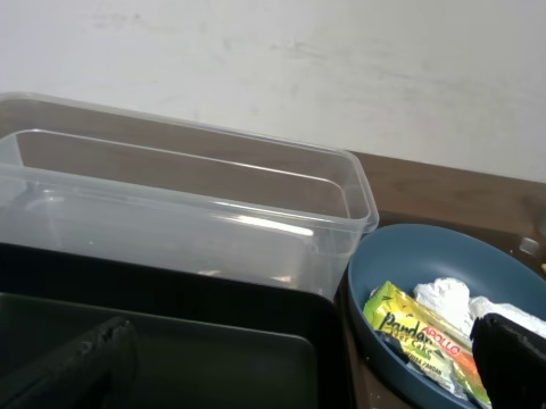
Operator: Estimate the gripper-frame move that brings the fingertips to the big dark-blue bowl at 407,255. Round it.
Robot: right by 11 cm / down by 14 cm / forward by 24 cm
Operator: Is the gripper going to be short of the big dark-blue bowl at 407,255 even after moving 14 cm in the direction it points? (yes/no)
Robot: yes
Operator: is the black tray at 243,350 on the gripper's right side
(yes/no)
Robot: no
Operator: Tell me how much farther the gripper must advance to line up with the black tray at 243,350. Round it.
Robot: 12 cm
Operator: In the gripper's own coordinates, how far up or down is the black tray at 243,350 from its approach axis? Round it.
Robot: down by 14 cm
